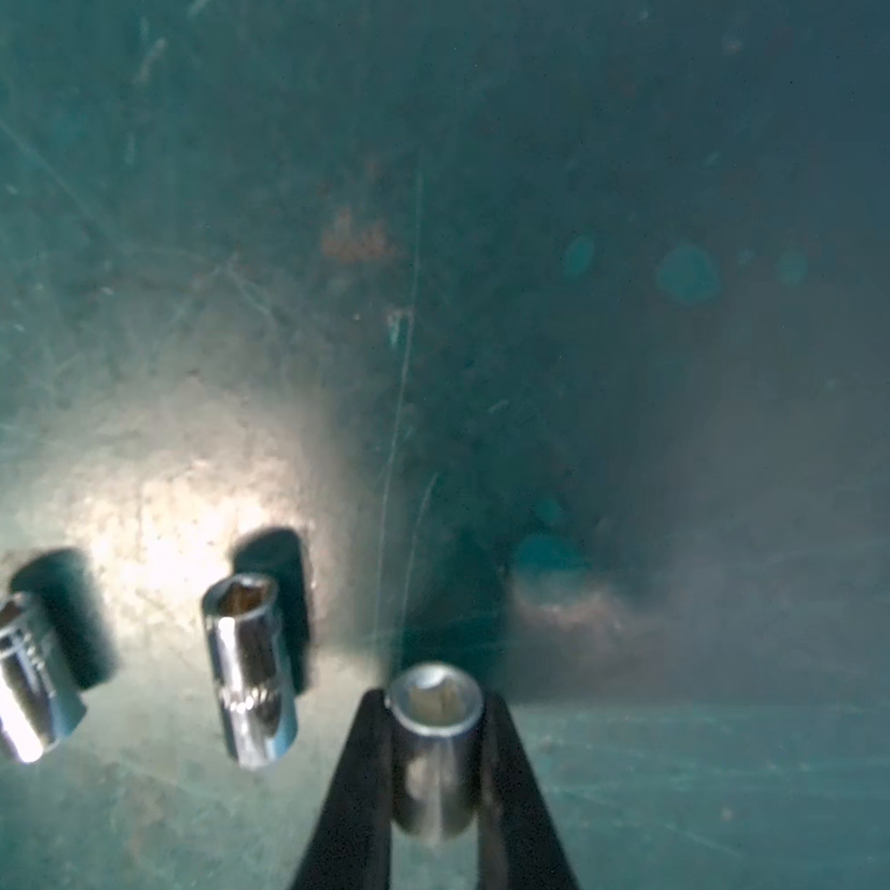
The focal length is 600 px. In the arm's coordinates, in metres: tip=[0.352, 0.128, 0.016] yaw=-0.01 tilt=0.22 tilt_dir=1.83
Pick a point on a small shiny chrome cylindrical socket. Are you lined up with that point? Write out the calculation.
Small shiny chrome cylindrical socket: at (242, 602)
Going straight down, the gripper lands at: (405, 749)
Offset right in the picture ≈ -0.024 m
Offset up in the picture ≈ 0.025 m
Picture right, in the arm's axes = (cos(yaw), sin(yaw)) = (cos(-0.01), sin(-0.01)) = (1.000, -0.010)
Picture up, in the arm's axes = (-sin(yaw), cos(yaw)) = (0.010, 1.000)
Move = offset right × picture right + offset up × picture up = -0.024 × (1.000, -0.010) + 0.025 × (0.010, 1.000) = (-0.024, 0.025) m
Goal = tip + move = (0.352, 0.128) + (-0.024, 0.025) = (0.328, 0.153) m
Length of the move = √((-0.024)² + 0.025²) = 0.035 m
Lined up (within 0.02 m)? 0.035 ≥ 0.02, so no
